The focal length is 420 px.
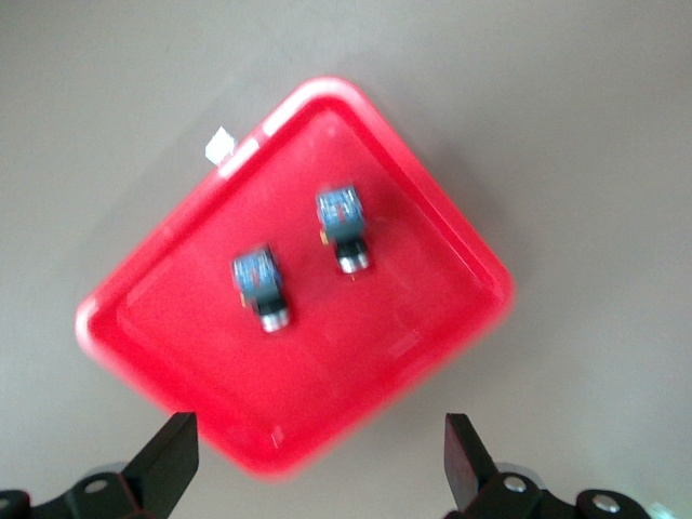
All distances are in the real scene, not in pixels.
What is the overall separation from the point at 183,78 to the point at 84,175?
119 millimetres

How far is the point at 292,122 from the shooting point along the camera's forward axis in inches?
13.04

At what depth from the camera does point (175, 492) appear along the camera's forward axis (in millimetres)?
132

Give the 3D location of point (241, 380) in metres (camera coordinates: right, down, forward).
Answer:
(-0.110, 0.118, 0.426)

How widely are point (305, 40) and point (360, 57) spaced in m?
0.04

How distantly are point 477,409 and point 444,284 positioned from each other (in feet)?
0.50

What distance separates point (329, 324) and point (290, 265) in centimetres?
7.1

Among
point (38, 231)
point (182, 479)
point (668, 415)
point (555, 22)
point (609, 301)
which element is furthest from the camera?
point (668, 415)

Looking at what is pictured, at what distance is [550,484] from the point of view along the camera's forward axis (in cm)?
48.8

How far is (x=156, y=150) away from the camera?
34.8 cm

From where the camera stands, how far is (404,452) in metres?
0.47

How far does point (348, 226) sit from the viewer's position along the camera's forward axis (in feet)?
1.13

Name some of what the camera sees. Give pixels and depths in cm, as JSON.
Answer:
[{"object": "tray", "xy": [357, 346], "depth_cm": 41.7}]

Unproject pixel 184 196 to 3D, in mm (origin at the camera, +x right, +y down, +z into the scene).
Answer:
(-143, -59, 361)

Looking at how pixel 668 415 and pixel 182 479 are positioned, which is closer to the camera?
pixel 182 479

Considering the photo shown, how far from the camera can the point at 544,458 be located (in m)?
0.47

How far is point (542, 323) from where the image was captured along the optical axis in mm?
416

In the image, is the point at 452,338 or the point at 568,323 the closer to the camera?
the point at 452,338
